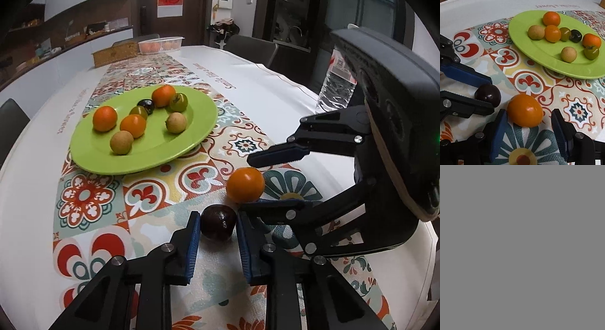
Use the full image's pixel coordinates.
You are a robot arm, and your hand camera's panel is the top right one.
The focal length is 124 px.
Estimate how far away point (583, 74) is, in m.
0.16
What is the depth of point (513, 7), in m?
0.32
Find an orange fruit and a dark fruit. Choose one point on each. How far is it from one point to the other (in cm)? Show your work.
Orange fruit: pixel (525, 110), depth ~ 11.0 cm
Dark fruit: pixel (488, 95), depth ~ 11.6 cm
Difference across the image ~ 4.0 cm
Depth difference = 11.6 - 11.0 = 0.6 cm
Distance = sqrt(difference across the image**2 + depth difference**2) = sqrt(4.0**2 + 0.6**2) = 4.0 cm
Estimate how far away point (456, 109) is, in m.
0.09
